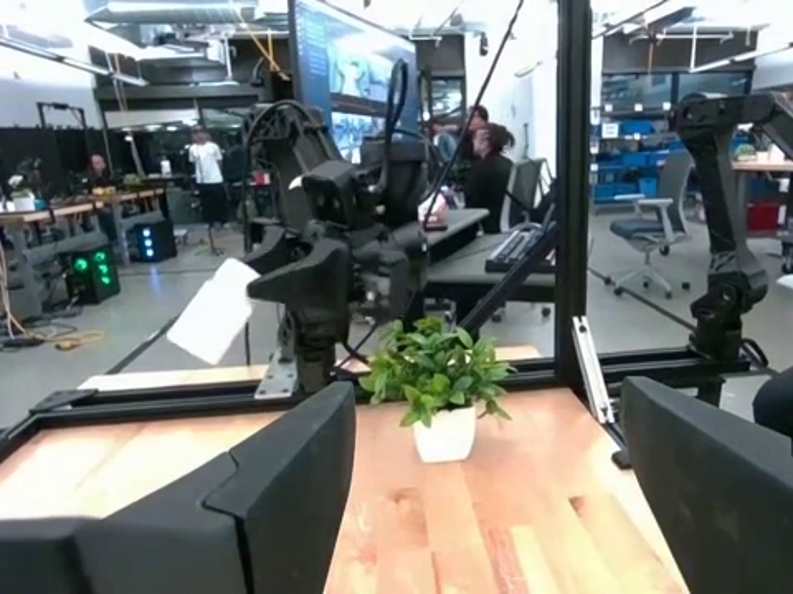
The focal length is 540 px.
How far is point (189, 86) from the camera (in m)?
5.30
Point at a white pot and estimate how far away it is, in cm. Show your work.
Location: (448, 438)
Endpoints: (417, 442), (474, 431)
Size in pixels = √((474 − 417)² + (442 − 431)²) = 58 px
Actual size ≈ 6.4 cm
Depth = focal length × actual size / size in pixels = 540 × 6.4 / 58 = 59.6 cm
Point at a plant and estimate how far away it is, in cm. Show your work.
Location: (440, 370)
Endpoints: (371, 368), (505, 377)
Size in pixels = √((505 − 371)² + (377 − 368)²) = 134 px
Actual size ≈ 14.4 cm
Depth = focal length × actual size / size in pixels = 540 × 14.4 / 134 = 58.0 cm
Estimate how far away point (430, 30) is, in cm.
510.4
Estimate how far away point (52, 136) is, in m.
4.61
